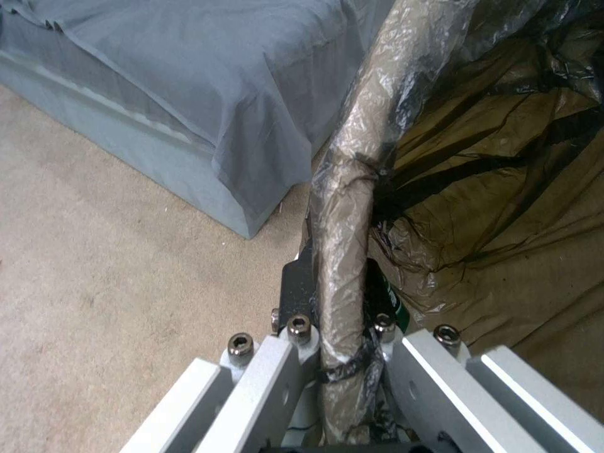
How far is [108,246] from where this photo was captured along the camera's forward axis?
25.25 inches

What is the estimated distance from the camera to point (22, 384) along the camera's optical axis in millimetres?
496

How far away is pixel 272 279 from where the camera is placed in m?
0.552

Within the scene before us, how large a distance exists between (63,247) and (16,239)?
0.424 feet

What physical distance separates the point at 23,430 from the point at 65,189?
1.501 feet

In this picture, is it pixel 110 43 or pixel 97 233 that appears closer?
pixel 110 43

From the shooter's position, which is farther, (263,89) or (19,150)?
(19,150)

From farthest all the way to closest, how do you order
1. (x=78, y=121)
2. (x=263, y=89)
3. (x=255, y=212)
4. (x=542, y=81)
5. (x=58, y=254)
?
(x=78, y=121) > (x=58, y=254) > (x=255, y=212) > (x=263, y=89) > (x=542, y=81)

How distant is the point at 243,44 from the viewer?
433 mm

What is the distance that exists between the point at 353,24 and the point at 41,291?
2.409ft

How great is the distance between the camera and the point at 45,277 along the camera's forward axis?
24.14 inches

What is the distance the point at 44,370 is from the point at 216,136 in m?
0.413

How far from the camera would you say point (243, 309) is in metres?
0.519

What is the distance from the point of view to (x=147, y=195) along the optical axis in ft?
2.339

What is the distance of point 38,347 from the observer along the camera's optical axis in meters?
0.531

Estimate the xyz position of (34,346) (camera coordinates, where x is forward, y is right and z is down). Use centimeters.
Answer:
(53.3, -45.9, 15.0)

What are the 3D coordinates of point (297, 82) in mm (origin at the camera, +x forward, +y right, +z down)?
(491, 0, -180)

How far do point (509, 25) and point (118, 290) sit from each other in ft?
2.082

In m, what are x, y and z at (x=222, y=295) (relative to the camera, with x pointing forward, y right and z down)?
(0.540, -0.133, 0.084)

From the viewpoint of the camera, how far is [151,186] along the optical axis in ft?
2.391

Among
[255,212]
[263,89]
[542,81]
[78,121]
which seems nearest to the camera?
[542,81]

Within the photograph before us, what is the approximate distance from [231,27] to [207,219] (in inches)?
11.66

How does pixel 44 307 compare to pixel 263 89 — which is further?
pixel 44 307
